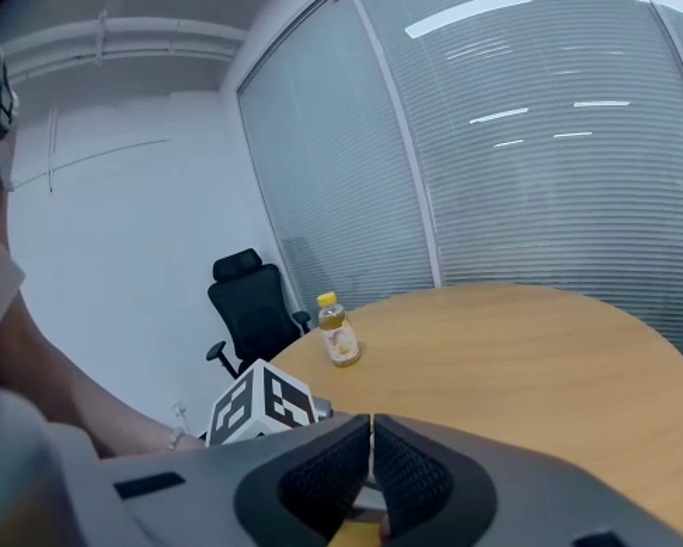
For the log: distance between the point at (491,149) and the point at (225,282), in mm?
1611 mm.

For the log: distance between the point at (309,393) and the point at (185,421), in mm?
1709 mm.

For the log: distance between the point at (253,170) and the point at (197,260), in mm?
718 mm.

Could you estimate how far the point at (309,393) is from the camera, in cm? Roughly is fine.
18 cm.

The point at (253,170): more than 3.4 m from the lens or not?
No.

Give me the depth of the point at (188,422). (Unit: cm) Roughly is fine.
113 cm.

